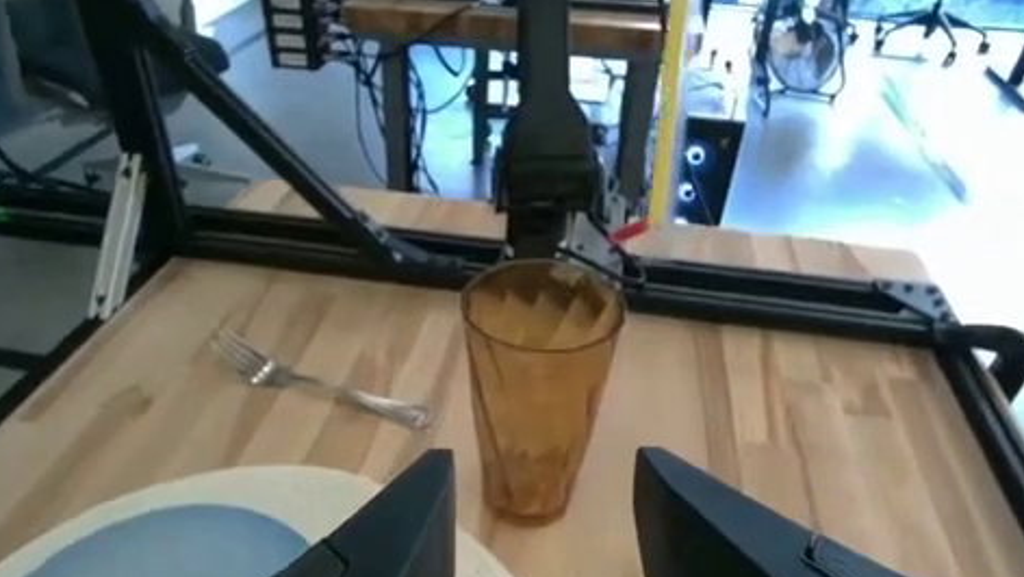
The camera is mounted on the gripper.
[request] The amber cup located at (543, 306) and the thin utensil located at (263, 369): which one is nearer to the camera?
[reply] The amber cup.
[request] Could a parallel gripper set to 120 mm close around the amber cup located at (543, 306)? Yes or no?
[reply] Yes.
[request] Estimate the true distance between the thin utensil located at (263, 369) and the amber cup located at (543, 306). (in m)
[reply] 0.266 m.
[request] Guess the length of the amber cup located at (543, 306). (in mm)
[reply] 167 mm.
